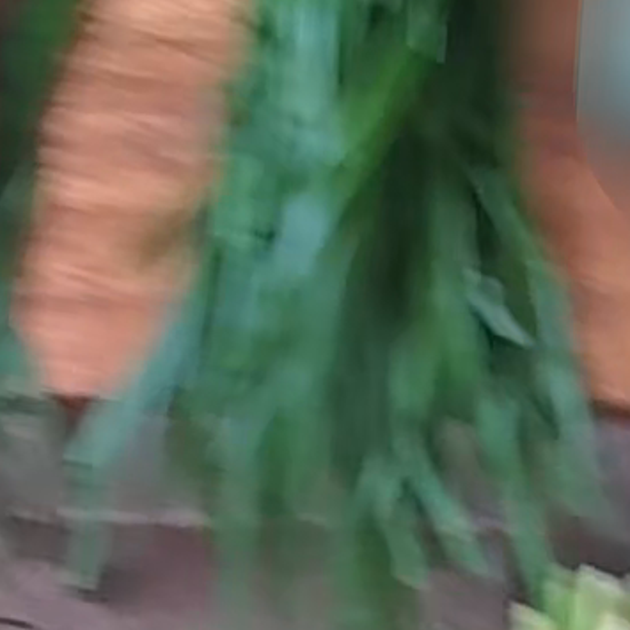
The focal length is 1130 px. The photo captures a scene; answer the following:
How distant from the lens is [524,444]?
1.168ft

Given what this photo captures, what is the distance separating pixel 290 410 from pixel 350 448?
23 mm

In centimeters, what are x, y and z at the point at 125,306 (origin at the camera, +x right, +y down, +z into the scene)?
(-6.6, -0.3, 39.5)

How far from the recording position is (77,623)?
0.91 m

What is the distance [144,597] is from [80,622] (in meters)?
0.06

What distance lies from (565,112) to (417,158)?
5.8cm

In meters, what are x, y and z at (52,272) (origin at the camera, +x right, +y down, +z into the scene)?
(-0.093, -0.015, 0.403)

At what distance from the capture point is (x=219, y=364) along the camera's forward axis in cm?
37.5

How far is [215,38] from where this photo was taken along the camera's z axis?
1.487 feet

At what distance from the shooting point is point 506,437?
35.6 centimetres

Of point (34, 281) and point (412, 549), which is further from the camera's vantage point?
point (34, 281)

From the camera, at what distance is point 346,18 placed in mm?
389

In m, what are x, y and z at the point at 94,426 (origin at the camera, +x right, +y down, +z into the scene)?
(-0.072, 0.037, 0.375)

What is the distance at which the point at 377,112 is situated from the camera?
0.37m

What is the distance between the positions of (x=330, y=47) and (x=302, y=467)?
5.65 inches

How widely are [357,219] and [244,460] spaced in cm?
8.6

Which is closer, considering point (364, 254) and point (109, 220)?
point (364, 254)

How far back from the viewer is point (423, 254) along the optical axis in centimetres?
36.1

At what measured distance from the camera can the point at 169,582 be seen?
2.912 feet

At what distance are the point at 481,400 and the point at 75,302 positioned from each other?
146 millimetres
